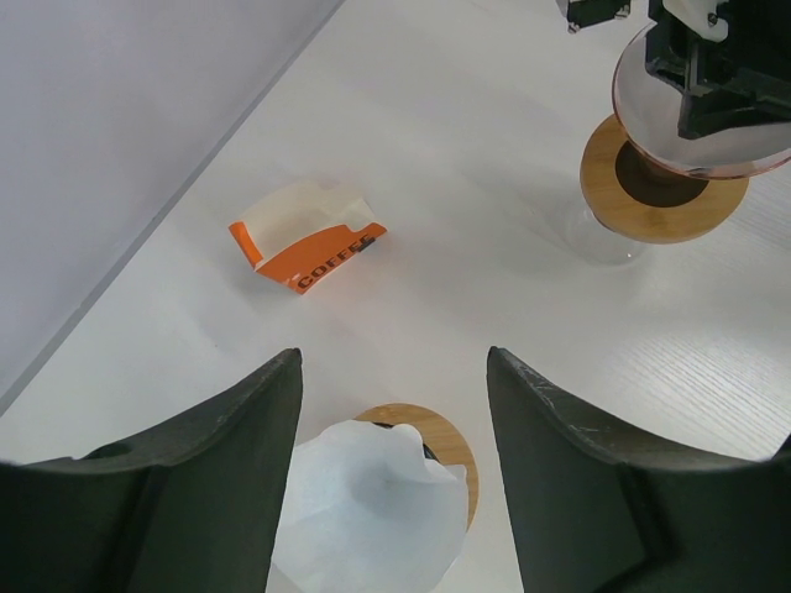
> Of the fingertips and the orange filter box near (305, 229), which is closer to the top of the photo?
The orange filter box near (305, 229).
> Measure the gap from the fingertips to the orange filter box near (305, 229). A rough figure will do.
328 millimeters.
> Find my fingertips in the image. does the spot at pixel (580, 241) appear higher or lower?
Higher.
